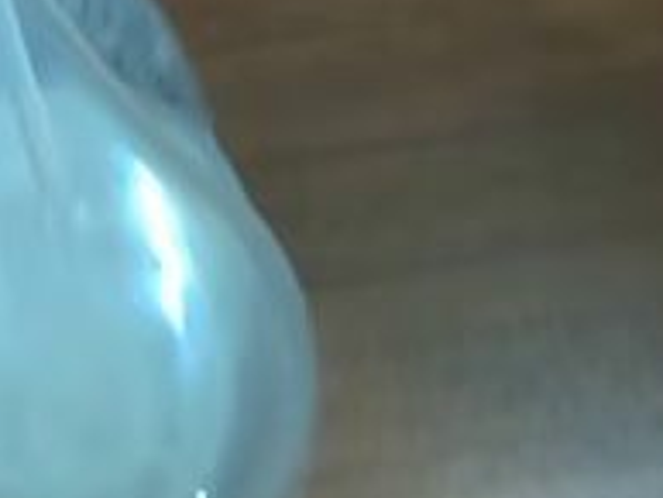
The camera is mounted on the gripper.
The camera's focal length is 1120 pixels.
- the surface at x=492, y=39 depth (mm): 249
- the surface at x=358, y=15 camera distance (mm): 241
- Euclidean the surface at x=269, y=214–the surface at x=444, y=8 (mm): 56
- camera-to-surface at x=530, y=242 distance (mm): 258
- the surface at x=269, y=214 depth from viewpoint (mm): 242
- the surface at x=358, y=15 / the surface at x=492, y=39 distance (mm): 29
